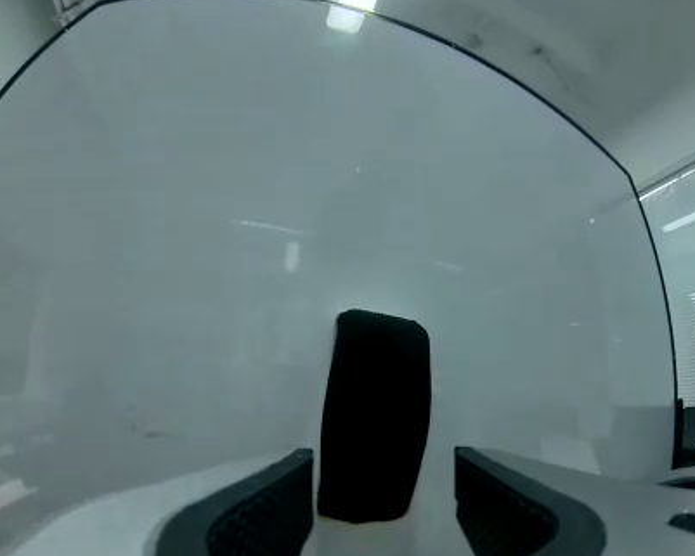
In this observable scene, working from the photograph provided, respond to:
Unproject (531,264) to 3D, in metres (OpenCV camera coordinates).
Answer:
(0.167, -0.018, 0.207)

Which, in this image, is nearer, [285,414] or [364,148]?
[285,414]

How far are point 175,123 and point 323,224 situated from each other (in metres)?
0.146

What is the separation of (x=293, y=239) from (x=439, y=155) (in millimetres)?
157

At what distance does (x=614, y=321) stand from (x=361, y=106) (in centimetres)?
37.1

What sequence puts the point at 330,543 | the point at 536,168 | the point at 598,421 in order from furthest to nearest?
1. the point at 536,168
2. the point at 598,421
3. the point at 330,543

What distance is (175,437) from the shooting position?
11.2 cm

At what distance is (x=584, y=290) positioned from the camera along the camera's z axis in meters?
0.219

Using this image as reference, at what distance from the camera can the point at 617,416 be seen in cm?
17.5

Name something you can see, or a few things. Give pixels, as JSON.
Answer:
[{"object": "eraser", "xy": [378, 421]}]

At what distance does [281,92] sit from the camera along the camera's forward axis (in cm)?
21.0

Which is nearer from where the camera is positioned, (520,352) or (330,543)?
(330,543)

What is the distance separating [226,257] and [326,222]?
0.066m

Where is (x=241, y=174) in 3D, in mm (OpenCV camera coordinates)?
(-72, -71, 174)

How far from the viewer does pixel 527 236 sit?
0.218 metres

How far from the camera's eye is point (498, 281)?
0.190 meters

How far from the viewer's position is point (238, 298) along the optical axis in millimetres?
146

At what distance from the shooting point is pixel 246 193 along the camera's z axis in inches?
6.69
